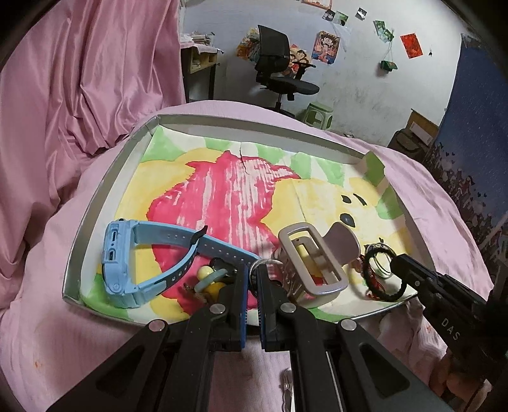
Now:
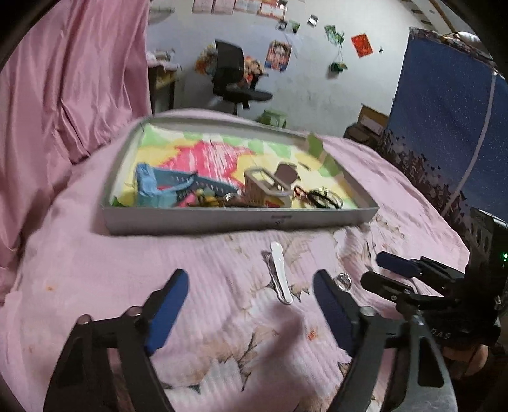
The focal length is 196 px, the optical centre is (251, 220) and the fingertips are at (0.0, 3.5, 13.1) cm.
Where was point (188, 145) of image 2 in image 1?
[208, 160]
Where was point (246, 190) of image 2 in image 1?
[280, 257]
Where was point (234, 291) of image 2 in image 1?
out of view
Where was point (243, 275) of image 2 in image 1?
out of view
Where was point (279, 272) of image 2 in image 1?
[294, 406]
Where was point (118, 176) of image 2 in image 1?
[101, 217]
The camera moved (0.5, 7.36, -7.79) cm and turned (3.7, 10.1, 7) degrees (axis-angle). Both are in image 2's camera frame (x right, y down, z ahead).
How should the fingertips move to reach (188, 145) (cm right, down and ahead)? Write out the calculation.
In image 1: (208, 160)
Lens distortion: too large to triangulate
Depth by eye ≈ 29.2 cm
Right of the camera ≈ -10.3 cm
Down from the camera ≈ -12.4 cm
Offset = (right, down, depth) - fingertips = (-10.3, -12.4, 29.2) - (0.0, 3.5, 13.1) = (-10.3, -15.9, 16.1) cm
Is that point where the fingertips would close? no
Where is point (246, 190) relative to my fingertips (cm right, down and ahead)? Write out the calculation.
In image 1: (280, 257)
Lens distortion: small
Corrected for the turn = (280, 257) rotated by (-3.7, -10.1, -7) degrees = (251, 268)
Disparity in y = 268 - 190 = 78 px
Pixels from centre = 268 - 220 = 48 px
Depth = (focal length × move down - pixels from centre × move ahead) / disparity = (196 × 7.36 - 48 × (-7.79)) / 78 = (1442.56 - (-373.92)) / 78 = 1816.48 / 78 = 23.3 cm
Right of the camera = (x - centre x) × depth / focal length = (246 - 251) × 23.3 / 196 = -0.6 cm
Down from the camera = (y - centre y) × depth / focal length = (190 - 220) × 23.3 / 196 = -3.6 cm
Offset = (right, down, depth) - fingertips = (-0.6, -3.6, 23.3) - (0.0, 3.5, 13.1) = (-0.6, -7.1, 10.2) cm
Is that point where the fingertips would close? no
